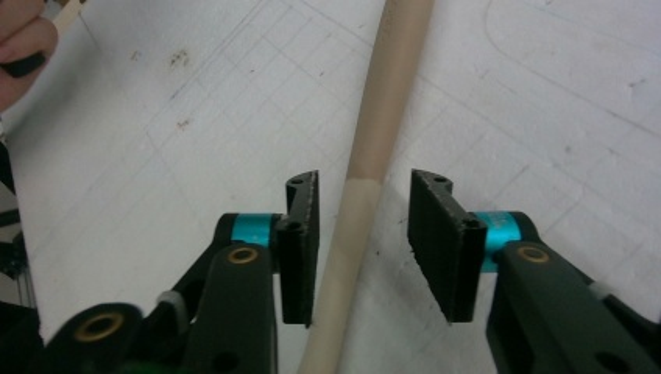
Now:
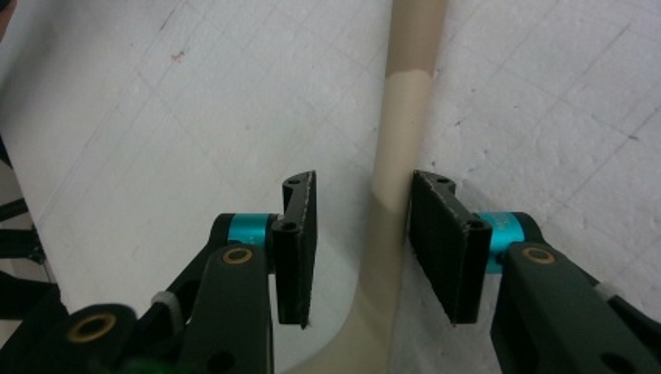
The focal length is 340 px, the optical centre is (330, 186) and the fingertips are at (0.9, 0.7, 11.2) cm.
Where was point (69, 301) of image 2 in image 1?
[47, 334]
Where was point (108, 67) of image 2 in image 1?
[120, 122]
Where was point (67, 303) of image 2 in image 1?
[45, 336]
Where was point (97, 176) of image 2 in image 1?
[94, 219]
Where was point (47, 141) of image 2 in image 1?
[53, 178]
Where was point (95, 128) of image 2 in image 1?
[100, 175]
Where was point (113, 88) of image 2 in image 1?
[122, 141]
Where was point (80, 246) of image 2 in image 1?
[68, 282]
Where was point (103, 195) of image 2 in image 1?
[97, 237]
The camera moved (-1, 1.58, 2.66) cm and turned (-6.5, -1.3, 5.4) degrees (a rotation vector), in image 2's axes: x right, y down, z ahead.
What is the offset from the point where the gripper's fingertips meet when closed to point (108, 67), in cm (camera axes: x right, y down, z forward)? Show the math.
Same point in image 1: (120, 122)
Lens distortion: small
With the camera's turn undone = (120, 122) rotated by (6.5, 1.3, -5.4) degrees = (119, 102)
Shift in y = 102 - 67 = 35 px
Pixels from centre = 102 - 186 = -84 px
Depth = (focal length * move down - pixels from centre * move ahead) / shift = (340 * 1.58 - (-84) * 2.66) / 35 = (537.2 - (-223.44)) / 35 = 760.64 / 35 = 21.7 cm
Right of the camera ≈ -14.4 cm
Down from the camera ≈ -7.6 cm
Offset = (right, down, depth) - fingertips = (-14.4, -7.6, 21.7) - (0.9, 0.7, 11.2) = (-15.3, -8.3, 10.5) cm
If I closed now, would that point be between the fingertips? no
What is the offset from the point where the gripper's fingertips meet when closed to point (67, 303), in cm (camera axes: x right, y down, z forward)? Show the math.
Same point in image 1: (45, 336)
Lens distortion: small
With the camera's turn undone = (45, 336) rotated by (6.5, 1.3, -5.4) degrees = (83, 314)
Shift in x = 83 - 67 = 16 px
Pixels from centre = 83 - 330 = -247 px
Depth = (focal length * move right - pixels from centre * move ahead) / shift = (340 * (-1) - (-247) * 2.66) / 16 = (-340 - (-657.02)) / 16 = 317.02 / 16 = 19.8 cm
Right of the camera ≈ -15.5 cm
Down from the camera ≈ 6.9 cm
Offset = (right, down, depth) - fingertips = (-15.5, 6.9, 19.8) - (0.9, 0.7, 11.2) = (-16.4, 6.2, 8.6) cm
If I closed now, would that point be between the fingertips? no
